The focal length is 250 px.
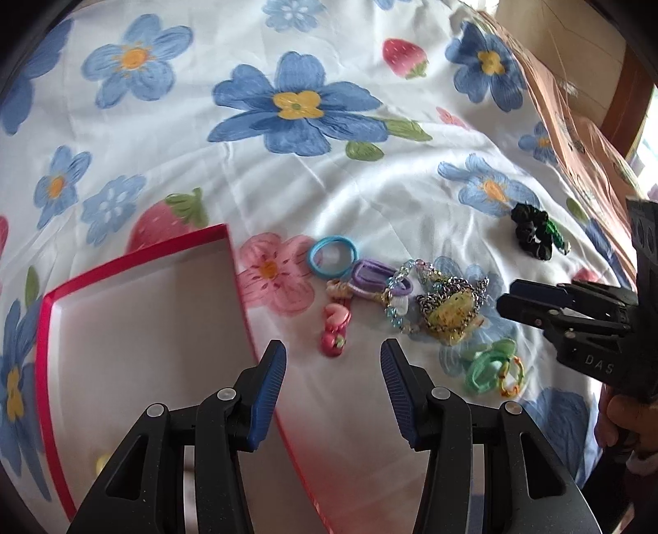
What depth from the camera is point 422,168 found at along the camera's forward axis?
0.300 m

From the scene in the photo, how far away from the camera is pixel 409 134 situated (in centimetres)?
35.0

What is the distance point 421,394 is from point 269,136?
0.360 meters

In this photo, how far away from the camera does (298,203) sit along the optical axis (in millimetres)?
246

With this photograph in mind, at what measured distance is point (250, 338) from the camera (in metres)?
0.161

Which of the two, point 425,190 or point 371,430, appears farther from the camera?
point 425,190

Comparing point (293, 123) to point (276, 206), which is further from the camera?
point (293, 123)

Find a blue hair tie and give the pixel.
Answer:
(333, 255)

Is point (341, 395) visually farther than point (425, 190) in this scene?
No

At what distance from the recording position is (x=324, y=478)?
0.129m

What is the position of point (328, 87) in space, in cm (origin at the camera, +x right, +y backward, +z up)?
(-0.3, -38.1, 35.2)

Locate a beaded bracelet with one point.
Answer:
(397, 300)

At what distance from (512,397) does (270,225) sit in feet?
0.853

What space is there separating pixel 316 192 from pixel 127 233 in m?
0.222

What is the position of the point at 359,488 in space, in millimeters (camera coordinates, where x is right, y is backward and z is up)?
(18, -125, -134)

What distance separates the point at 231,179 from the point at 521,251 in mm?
340

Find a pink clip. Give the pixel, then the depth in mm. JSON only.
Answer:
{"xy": [335, 329], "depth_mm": 180}

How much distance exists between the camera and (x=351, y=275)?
20.5cm

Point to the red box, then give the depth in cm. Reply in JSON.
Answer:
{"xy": [136, 257], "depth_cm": 17.8}

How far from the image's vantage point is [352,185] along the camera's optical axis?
0.862 ft

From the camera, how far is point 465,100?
459mm
